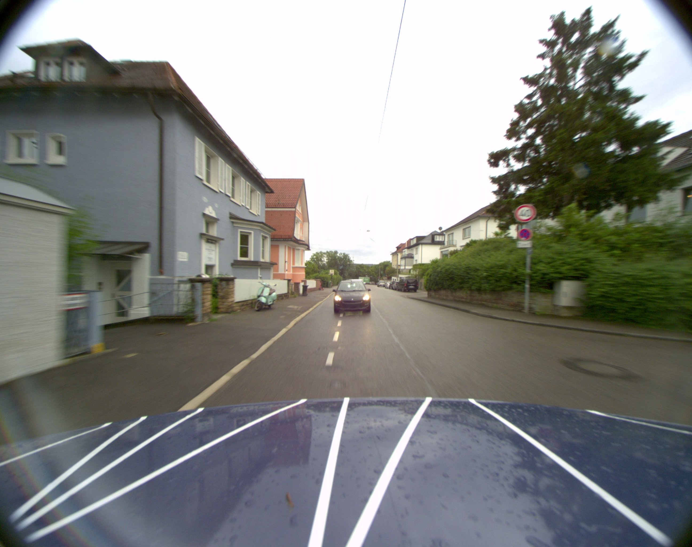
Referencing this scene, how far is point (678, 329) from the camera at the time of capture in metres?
5.80

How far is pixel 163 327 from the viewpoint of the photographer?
692 cm

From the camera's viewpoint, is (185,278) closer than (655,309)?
No

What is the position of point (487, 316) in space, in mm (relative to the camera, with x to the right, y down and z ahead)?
(5098, 1482, 8844)

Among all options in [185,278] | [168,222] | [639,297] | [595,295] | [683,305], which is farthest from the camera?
[185,278]

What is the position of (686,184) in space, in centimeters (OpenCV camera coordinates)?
(1652, -444, 1183)

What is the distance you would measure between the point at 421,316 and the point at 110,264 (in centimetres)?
1178

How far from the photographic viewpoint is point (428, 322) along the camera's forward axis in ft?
28.4

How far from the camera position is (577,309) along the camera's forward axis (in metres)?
7.75

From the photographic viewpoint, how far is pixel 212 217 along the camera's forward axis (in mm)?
10870

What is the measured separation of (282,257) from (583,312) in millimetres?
21137

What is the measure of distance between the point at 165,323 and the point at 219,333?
1656 mm

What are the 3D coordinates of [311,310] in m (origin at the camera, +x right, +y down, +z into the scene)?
(-1.80, 1.74, 12.38)

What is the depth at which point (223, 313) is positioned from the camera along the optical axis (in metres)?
8.61

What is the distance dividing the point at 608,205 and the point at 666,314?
9.86m

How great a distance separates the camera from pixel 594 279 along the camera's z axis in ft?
25.2

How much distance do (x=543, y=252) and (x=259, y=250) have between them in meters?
13.2

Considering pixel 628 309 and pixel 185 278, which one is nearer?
pixel 628 309

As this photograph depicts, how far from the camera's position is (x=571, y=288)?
7.76m

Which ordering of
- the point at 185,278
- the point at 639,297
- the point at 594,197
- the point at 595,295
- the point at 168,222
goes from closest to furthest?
the point at 639,297 → the point at 595,295 → the point at 168,222 → the point at 185,278 → the point at 594,197

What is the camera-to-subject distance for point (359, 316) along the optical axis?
10.7 m

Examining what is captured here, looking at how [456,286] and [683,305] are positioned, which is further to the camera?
[456,286]

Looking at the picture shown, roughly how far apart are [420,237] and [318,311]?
59.9 meters
